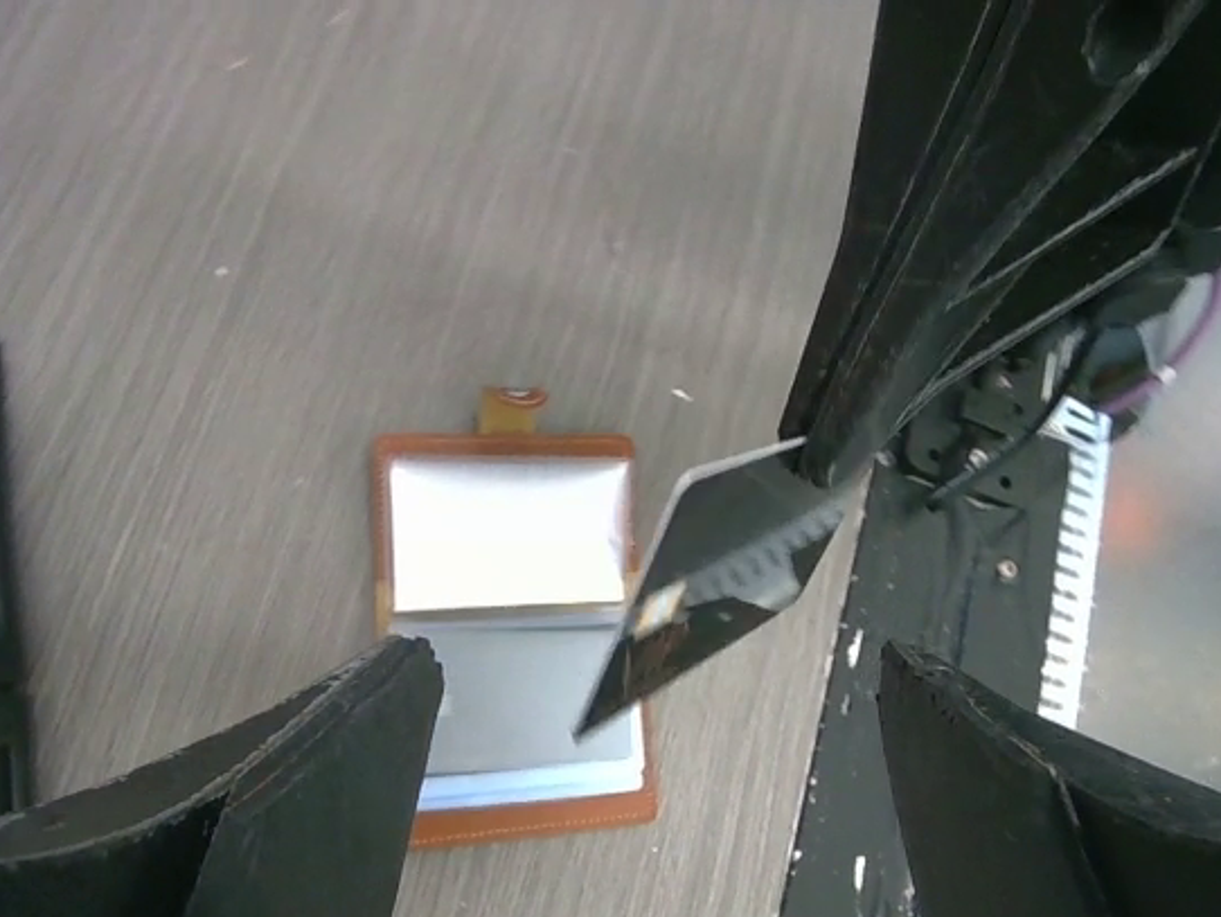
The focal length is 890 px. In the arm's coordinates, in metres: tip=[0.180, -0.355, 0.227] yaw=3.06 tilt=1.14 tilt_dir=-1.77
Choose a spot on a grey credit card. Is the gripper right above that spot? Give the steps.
Grey credit card: at (744, 535)
Where the gripper would land: (652, 654)
Offset right in the image: about 0.015 m
Offset up in the image: about 0.021 m
Image right, in the arm's axes = (cos(yaw), sin(yaw)) = (cos(3.06), sin(3.06)) = (-0.997, 0.082)
Image up, in the arm's axes = (-sin(yaw), cos(yaw)) = (-0.082, -0.997)
Move = offset right * image right + offset up * image up = 0.015 * (-0.997, 0.082) + 0.021 * (-0.082, -0.997) = (-0.017, -0.020) m
Goal = tip + move = (0.180, -0.355) + (-0.017, -0.020) = (0.163, -0.375) m
Distance to move = sqrt((-0.017)^2 + (-0.020)^2) = 0.026 m
Lined up (within 0.02 m)? 0.026 >= 0.02, so no
